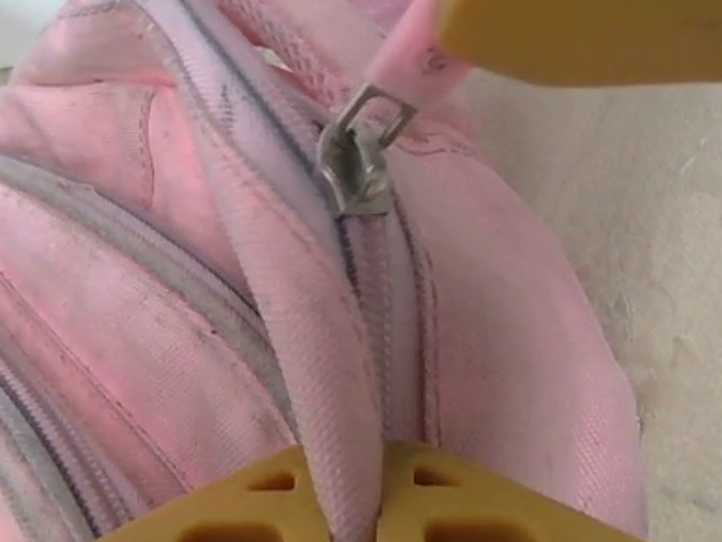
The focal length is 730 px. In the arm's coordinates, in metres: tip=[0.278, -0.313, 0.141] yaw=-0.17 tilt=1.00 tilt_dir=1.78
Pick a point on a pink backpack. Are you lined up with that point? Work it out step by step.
Pink backpack: pixel (121, 305)
Spot straight below the gripper: (605, 523)
Offset right in the image ≈ -0.055 m
Offset up in the image ≈ 0.035 m
Image right, in the arm's axes = (cos(yaw), sin(yaw)) = (cos(-0.17), sin(-0.17)) = (0.986, -0.169)
Image up, in the arm's axes = (-sin(yaw), cos(yaw)) = (0.169, 0.986)
Move = offset right × image right + offset up × image up = -0.055 × (0.986, -0.169) + 0.035 × (0.169, 0.986) = (-0.048, 0.044) m
New position = tip + move = (0.278, -0.313) + (-0.048, 0.044) = (0.230, -0.269) m
Length of the move = √((-0.048)² + 0.044²) = 0.065 m
Lined up (within 0.02 m)? 0.065 ≥ 0.02, so no
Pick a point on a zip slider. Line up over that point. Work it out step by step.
Zip slider: pixel (414, 73)
Spot straight below the gripper: (605, 523)
Offset right in the image ≈ 0.021 m (measured parallel to the ground, though from here the point appears left of the landing spot)
Offset up in the image ≈ 0.042 m
Image right, in the arm's axes = (cos(yaw), sin(yaw)) = (cos(-0.17), sin(-0.17)) = (0.986, -0.169)
Image up, in the arm's axes = (-sin(yaw), cos(yaw)) = (0.169, 0.986)
Move = offset right × image right + offset up × image up = 0.021 × (0.986, -0.169) + 0.042 × (0.169, 0.986) = (0.028, 0.038) m
New position = tip + move = (0.278, -0.313) + (0.028, 0.038) = (0.306, -0.275) m
Length of the move = √(0.028² + 0.038²) = 0.047 m
Already lined up (within 0.02 m)? 0.047 ≥ 0.02, so no
